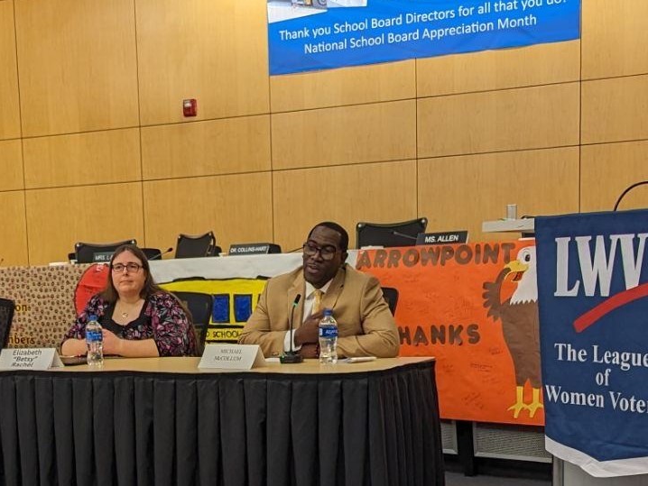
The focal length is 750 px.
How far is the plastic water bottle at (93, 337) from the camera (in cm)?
250.1
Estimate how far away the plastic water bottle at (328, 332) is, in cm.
236.9
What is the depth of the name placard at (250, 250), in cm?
443.4
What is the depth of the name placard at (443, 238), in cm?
377.4
